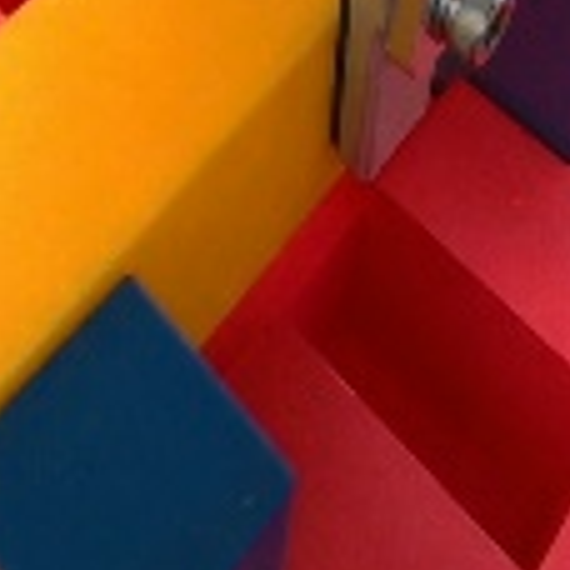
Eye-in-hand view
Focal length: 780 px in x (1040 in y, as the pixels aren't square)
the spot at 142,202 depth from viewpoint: 10.1 centimeters
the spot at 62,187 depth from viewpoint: 10.0 centimeters
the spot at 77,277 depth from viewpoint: 9.5 centimeters
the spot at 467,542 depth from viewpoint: 14.7 centimeters
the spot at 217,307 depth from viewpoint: 13.0 centimeters
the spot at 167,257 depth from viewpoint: 10.8 centimeters
